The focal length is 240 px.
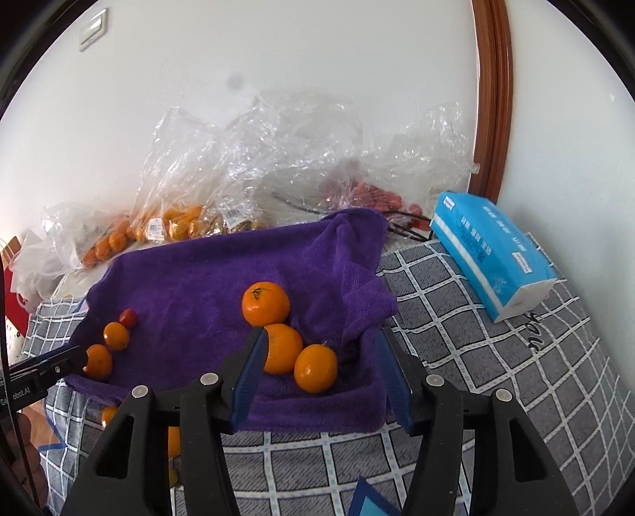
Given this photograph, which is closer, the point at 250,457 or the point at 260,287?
the point at 250,457

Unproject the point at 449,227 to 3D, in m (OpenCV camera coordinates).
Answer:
(0.148, -0.049, 0.253)

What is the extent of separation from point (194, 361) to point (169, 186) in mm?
295

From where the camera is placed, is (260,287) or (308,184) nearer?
(260,287)

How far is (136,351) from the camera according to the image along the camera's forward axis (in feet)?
0.64

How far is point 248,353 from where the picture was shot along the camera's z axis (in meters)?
0.09

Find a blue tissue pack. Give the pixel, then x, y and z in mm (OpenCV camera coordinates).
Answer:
(492, 254), at (160, -14, 190)

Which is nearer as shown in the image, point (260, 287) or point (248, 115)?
point (260, 287)

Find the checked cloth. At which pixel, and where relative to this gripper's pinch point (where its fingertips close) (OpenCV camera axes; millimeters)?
[496, 357], offset (150, 40, 34)

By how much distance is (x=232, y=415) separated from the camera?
62mm

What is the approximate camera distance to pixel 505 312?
0.594 feet

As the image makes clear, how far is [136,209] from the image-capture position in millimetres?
340

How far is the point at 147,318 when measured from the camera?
0.746ft

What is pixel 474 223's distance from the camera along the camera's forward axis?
215 mm

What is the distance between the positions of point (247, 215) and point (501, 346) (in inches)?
13.34

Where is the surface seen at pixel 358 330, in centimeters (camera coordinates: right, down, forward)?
(2.7, 4.5, 17.7)

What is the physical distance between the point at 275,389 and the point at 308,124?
260 millimetres

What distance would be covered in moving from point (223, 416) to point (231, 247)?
9.88 inches

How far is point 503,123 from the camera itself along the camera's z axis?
0.32m
